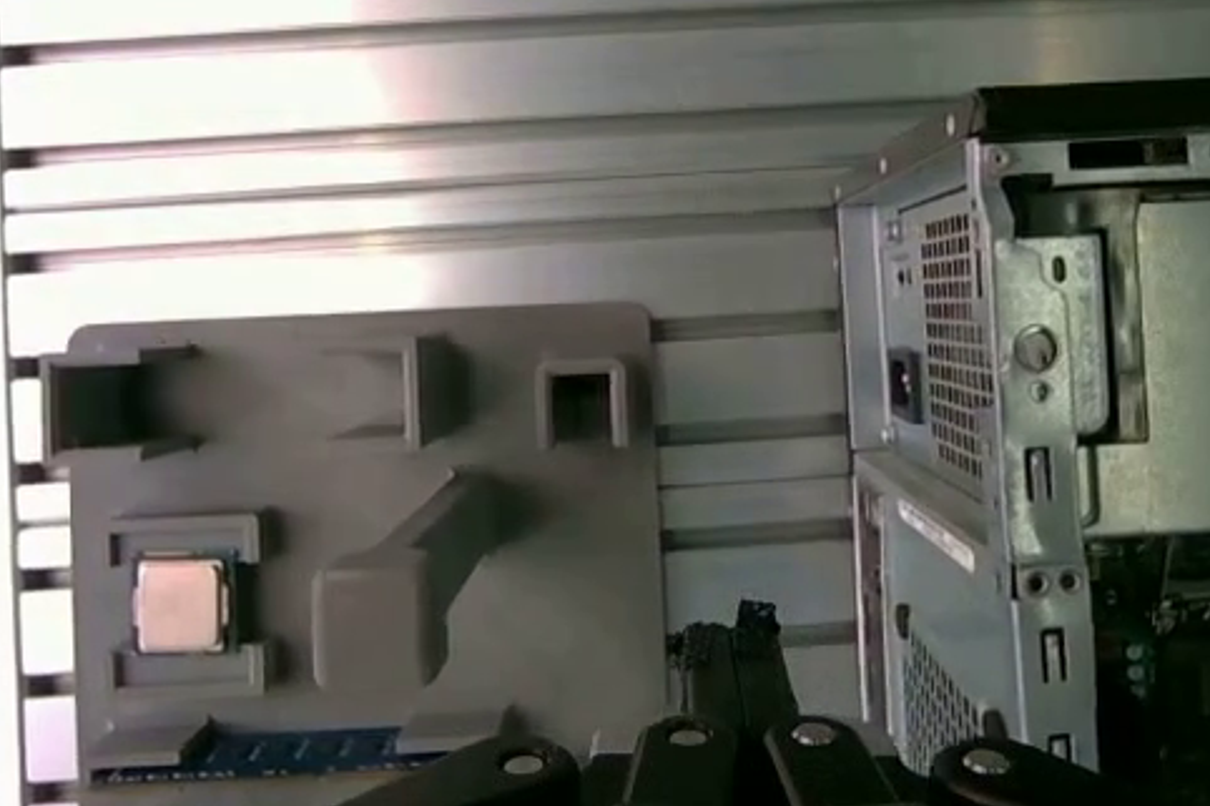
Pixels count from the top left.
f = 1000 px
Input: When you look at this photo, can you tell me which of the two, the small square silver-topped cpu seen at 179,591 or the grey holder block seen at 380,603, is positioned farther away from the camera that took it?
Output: the small square silver-topped cpu
